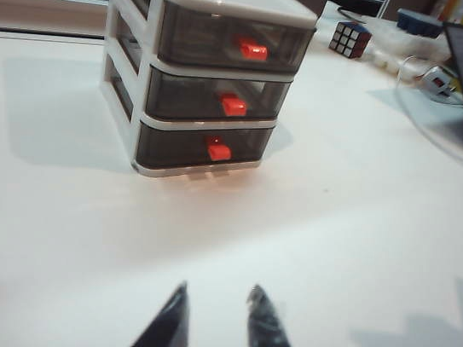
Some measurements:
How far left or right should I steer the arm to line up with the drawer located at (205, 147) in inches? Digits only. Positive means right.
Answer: -1.6
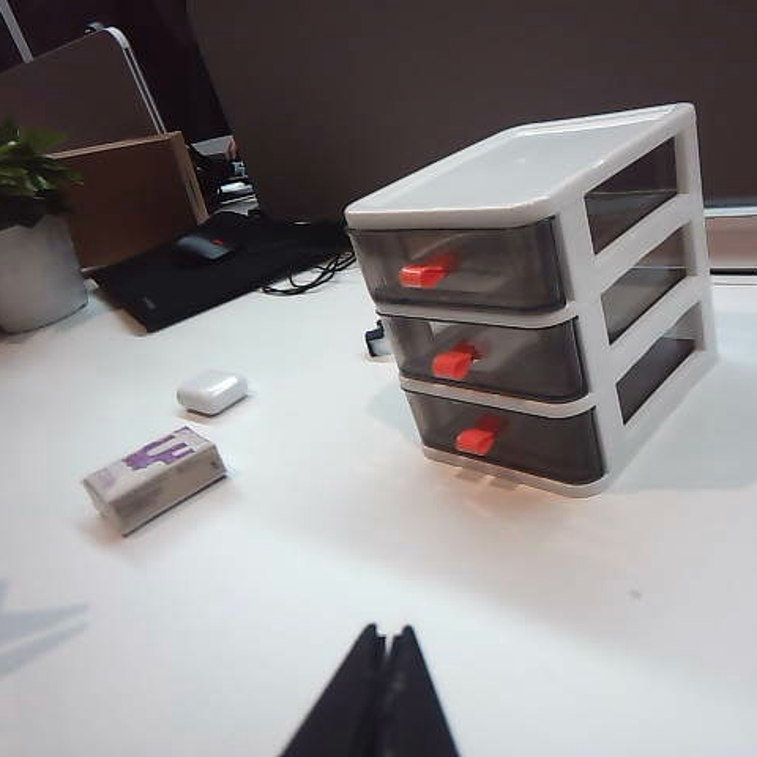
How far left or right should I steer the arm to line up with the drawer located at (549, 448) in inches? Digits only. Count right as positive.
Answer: +2.0
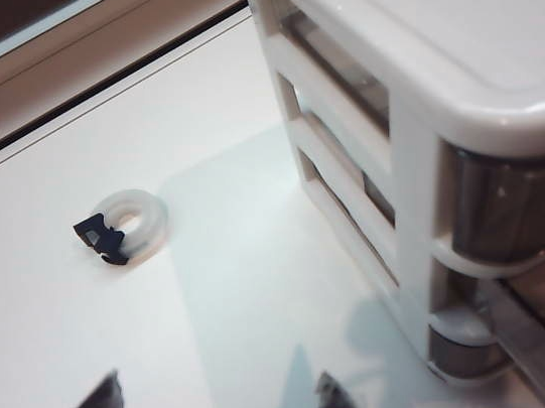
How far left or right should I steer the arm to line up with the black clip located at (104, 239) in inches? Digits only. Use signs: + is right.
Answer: -3.7
